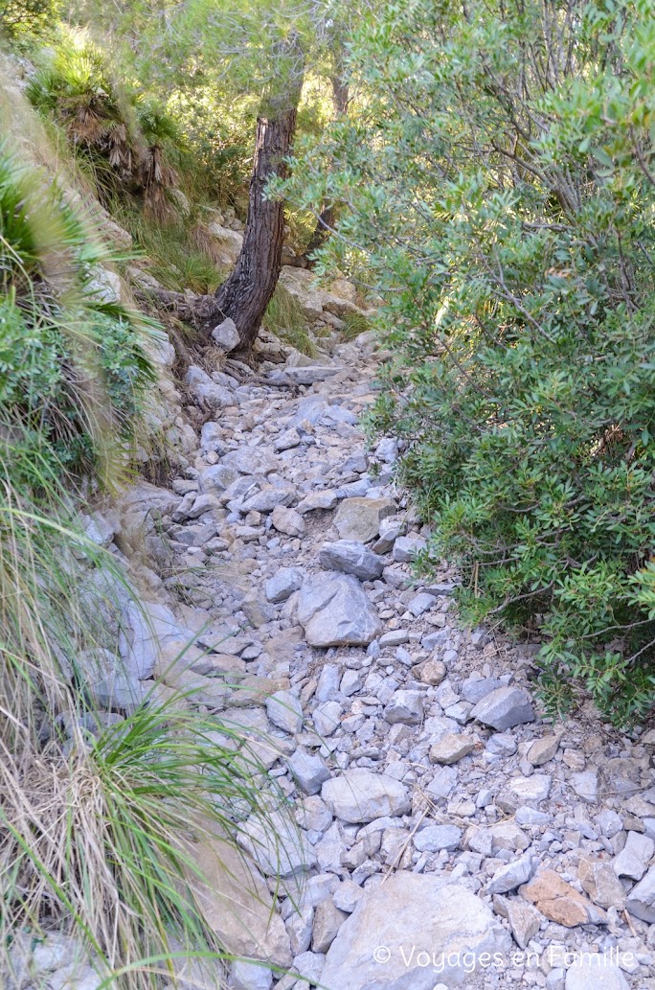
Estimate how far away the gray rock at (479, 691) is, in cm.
288.7
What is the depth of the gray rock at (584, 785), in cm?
248.6
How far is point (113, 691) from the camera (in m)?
2.789
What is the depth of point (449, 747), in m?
2.695
